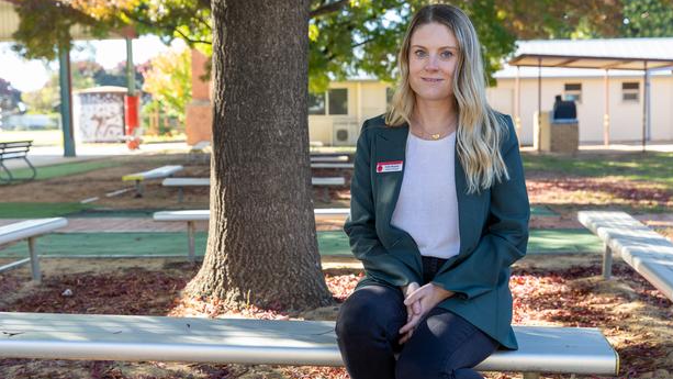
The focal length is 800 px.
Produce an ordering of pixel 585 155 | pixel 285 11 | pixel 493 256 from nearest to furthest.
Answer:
pixel 493 256 < pixel 285 11 < pixel 585 155

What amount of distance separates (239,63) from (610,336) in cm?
284

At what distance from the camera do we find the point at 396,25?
17.0m

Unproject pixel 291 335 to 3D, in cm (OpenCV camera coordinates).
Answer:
(-18, 60, 329)

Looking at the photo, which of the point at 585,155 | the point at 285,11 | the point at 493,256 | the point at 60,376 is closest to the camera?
the point at 493,256

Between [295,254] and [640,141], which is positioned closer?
[295,254]

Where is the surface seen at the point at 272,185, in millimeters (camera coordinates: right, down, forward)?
(-413, -29, 5208)

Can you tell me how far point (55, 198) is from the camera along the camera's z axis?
13.4m

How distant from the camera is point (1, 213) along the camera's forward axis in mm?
11423

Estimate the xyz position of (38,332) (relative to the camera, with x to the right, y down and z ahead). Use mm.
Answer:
(-1268, 608, 3419)

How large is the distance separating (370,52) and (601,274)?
37.5ft

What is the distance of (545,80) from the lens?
33435 millimetres

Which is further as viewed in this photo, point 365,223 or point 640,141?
point 640,141

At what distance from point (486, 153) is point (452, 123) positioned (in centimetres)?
27

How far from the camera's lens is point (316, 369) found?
425cm

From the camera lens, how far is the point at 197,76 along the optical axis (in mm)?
33622

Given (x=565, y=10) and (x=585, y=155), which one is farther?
(x=585, y=155)

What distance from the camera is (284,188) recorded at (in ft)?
17.1

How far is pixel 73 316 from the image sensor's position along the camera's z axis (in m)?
3.73

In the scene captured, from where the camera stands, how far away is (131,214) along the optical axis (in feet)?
36.0

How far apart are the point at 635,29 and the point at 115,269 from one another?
149ft

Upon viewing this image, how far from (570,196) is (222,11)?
28.8ft

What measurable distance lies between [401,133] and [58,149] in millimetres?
31039
